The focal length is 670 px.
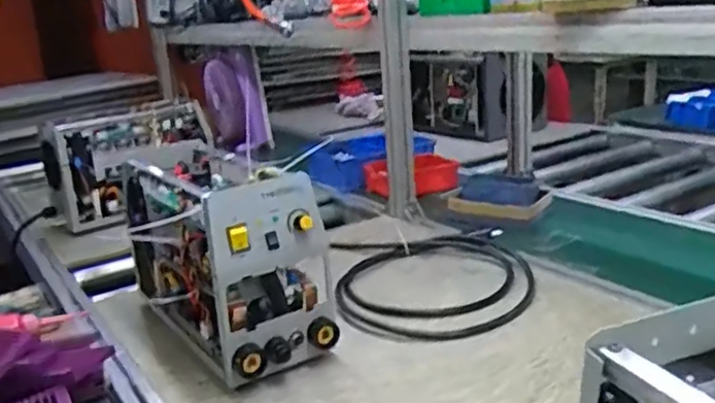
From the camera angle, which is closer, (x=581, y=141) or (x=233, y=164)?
(x=233, y=164)

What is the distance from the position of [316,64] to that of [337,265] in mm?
1587

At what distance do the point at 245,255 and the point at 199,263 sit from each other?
11.8cm

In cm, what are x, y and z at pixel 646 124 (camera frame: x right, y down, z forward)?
(87.5, -23.4, 204.2)

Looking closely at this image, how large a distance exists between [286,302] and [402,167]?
21.28 inches

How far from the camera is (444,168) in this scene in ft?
5.237

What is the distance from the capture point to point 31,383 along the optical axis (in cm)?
72.3

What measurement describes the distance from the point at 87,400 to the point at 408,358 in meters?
0.384

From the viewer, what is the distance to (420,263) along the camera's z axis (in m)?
1.132

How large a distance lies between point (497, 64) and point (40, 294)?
138.5cm

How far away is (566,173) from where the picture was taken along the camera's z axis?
1825 millimetres

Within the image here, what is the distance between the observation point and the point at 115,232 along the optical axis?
4.546 ft

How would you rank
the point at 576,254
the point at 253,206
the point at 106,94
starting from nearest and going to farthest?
the point at 253,206 < the point at 576,254 < the point at 106,94

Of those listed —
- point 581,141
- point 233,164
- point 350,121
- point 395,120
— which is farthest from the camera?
point 350,121

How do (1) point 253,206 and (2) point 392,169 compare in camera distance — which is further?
(2) point 392,169

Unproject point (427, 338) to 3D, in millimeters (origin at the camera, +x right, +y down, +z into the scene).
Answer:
(93, 184, 905)

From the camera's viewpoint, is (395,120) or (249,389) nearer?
(249,389)

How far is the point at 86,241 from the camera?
1387mm

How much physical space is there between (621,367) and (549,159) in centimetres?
155.5

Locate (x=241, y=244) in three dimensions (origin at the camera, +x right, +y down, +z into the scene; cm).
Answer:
(-13.0, 4.9, 75.3)

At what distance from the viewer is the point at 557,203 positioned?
1360 mm

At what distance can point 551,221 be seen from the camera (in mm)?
1282

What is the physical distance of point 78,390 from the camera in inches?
29.53
